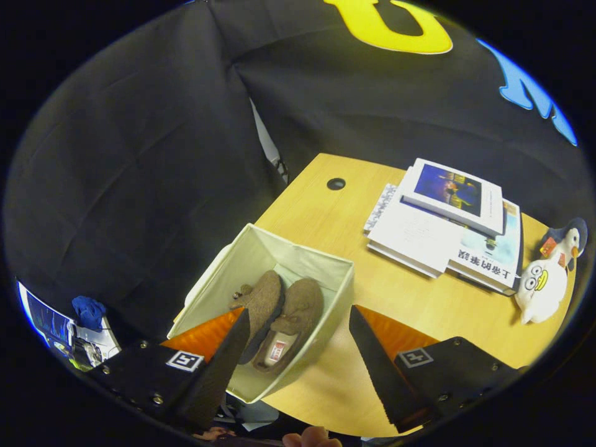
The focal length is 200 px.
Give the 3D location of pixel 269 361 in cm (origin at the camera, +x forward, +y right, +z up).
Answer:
(28.4, -5.3, -28.2)

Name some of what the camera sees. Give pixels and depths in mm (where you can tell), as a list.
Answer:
- plush penguin [549,279]
- table [331,211]: 544 mm
- pale fabric storage box [310,261]: 316 mm

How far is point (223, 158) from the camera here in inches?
31.71

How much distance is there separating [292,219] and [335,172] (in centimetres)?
25.5

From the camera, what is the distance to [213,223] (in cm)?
91.1

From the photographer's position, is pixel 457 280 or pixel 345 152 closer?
pixel 457 280

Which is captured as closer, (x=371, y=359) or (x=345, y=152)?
(x=371, y=359)

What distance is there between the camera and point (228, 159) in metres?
0.826

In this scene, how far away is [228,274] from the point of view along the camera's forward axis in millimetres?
332

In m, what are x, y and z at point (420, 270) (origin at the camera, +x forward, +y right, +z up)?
(0.328, 0.233, -0.101)

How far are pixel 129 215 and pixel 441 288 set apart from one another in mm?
985

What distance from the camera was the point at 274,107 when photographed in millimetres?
721

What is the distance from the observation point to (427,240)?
330 mm

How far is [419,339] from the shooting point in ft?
0.263

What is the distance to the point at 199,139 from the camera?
682 mm

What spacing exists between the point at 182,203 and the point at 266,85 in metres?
0.653

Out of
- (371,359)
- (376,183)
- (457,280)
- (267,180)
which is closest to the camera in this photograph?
(371,359)

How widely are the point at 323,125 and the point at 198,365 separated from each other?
786mm
